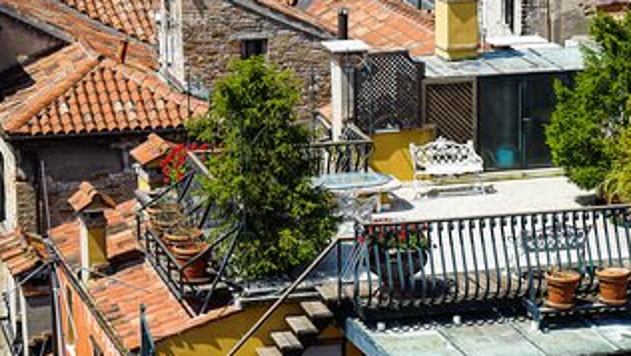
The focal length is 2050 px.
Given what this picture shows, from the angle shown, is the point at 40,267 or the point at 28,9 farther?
the point at 28,9

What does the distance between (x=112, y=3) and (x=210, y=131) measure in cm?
1600

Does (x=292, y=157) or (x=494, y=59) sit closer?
(x=292, y=157)

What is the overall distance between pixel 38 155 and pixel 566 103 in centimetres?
865

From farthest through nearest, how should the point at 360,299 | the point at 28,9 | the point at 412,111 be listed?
the point at 28,9
the point at 412,111
the point at 360,299

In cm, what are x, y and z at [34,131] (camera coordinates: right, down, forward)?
(-396, -66, 2924)

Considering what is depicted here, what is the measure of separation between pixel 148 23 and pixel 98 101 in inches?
272

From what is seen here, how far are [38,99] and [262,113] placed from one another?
10.4 m

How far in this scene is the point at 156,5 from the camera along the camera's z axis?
3611 centimetres

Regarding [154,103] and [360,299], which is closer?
[360,299]

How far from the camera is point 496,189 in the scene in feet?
83.0

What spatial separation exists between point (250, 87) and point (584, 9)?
21756mm

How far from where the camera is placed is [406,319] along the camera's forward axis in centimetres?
1980

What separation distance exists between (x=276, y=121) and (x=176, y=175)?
2.93 m

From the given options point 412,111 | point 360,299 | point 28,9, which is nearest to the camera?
point 360,299

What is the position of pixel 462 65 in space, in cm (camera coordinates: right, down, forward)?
(195, -150, 2722)

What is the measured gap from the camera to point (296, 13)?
33.3 m

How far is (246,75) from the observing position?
20559 millimetres

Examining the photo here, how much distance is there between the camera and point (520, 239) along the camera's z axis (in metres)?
20.5

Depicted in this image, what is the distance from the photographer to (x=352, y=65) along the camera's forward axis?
85.0 feet

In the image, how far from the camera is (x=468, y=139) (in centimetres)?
2646

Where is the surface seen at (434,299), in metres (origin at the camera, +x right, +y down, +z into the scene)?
(1.15, 1.17, 19.76)

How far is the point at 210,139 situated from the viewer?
21.1 m
